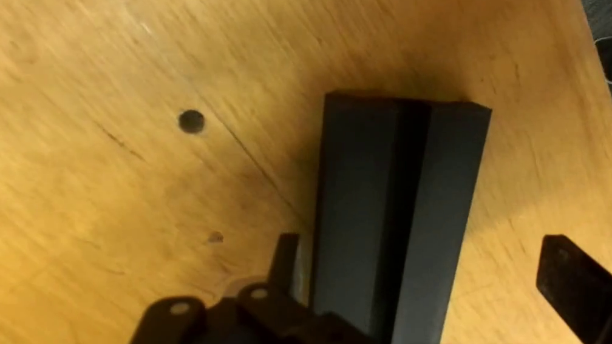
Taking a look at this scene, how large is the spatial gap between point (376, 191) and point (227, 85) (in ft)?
0.22

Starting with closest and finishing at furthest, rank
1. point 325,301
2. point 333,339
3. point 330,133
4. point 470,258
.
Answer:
point 333,339, point 330,133, point 325,301, point 470,258

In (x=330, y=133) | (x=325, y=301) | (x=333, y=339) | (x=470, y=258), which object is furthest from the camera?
(x=470, y=258)

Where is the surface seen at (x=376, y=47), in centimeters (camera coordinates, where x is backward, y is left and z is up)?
(-16.7, -2.7, 4.7)

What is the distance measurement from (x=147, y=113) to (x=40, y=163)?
4.2 cm

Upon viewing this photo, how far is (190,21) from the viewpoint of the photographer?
15.6cm

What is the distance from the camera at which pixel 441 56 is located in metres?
0.17

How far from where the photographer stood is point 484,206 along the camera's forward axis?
0.656 feet

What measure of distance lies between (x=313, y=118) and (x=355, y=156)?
3.1 cm

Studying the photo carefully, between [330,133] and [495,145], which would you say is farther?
[495,145]

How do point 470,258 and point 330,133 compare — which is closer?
point 330,133

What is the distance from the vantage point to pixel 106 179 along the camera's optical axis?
0.17m

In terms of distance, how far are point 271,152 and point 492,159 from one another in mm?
97

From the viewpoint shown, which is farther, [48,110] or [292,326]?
[48,110]

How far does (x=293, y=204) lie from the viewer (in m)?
0.19

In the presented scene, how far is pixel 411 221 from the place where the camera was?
0.530ft

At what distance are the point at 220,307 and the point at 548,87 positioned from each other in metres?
0.16

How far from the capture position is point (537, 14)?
0.555ft

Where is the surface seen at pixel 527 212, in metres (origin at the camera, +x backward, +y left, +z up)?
(-0.204, -0.105, -0.019)

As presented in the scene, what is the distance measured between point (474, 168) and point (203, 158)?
102mm

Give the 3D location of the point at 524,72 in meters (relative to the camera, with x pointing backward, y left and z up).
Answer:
(-0.178, -0.090, 0.041)

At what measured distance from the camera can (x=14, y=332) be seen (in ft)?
0.62

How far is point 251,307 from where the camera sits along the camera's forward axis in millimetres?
109
